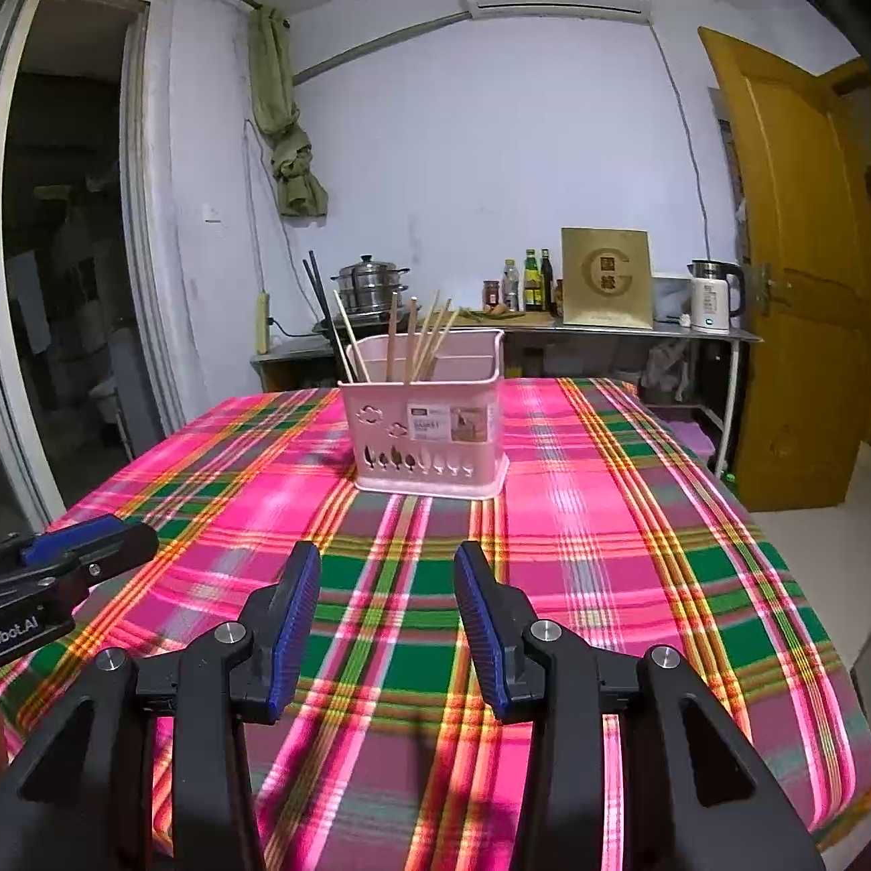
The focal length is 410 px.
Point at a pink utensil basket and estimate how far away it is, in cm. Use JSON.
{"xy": [429, 437], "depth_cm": 36.3}
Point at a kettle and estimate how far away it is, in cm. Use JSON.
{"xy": [712, 313], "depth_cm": 92.9}
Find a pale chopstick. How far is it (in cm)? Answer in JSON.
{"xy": [354, 346], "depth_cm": 40.4}
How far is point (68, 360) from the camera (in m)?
2.315
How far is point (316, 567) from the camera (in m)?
0.111
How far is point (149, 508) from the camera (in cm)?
42.6
